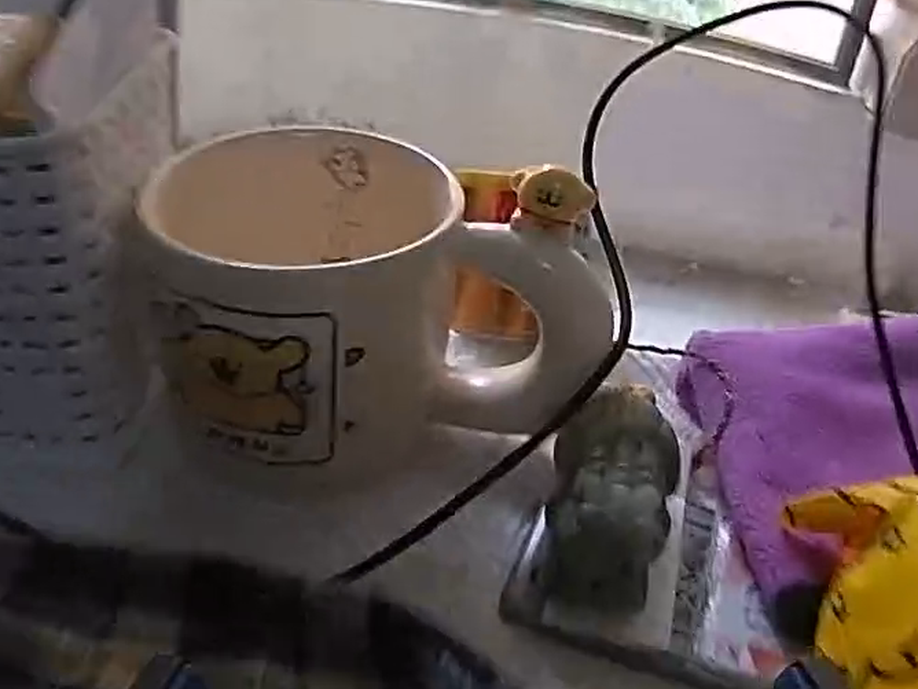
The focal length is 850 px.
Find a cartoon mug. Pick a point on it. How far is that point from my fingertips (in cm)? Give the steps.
Where the fingertips would meet: at (495, 678), depth ≈ 12.9 cm
Cartoon mug: at (304, 388), depth ≈ 22.5 cm
Ahead = object depth − fingertip depth = 22.5 − 12.9 = 9.6 cm
Right of the fingertips ≈ -5.1 cm
Down from the fingertips ≈ -5.2 cm
Distance = √(ahead² + right² + down²) = √(9.6² + (-5.1)² + (-5.2)²) = 12.1 cm
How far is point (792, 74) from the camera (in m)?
1.700
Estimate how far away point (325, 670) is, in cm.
20.0
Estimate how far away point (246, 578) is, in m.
0.215
